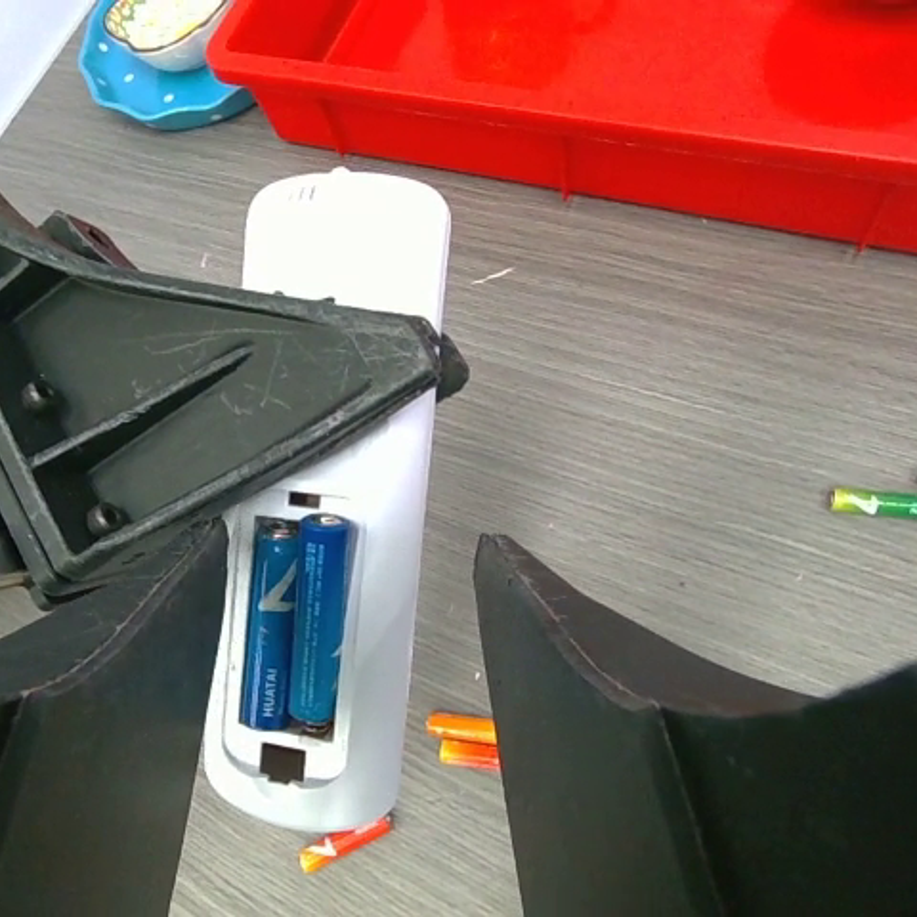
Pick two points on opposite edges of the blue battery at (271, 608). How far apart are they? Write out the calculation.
True size: about 4.2 cm
Edges: (264, 728), (277, 520)
Size in pixels = sqrt((277 - 264)^2 + (728 - 520)^2) = 208 px
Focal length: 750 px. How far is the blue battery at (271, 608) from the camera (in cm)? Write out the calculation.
Distance from the camera = focal length * true size / size in pixels = 750 * 4.2 / 208 = 15.1 cm
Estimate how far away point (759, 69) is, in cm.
41.1
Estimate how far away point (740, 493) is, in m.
0.335
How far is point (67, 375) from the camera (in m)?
0.156
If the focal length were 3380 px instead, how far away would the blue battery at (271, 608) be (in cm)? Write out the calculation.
Distance from the camera = focal length * true size / size in pixels = 3380 * 4.2 / 208 = 68.2 cm
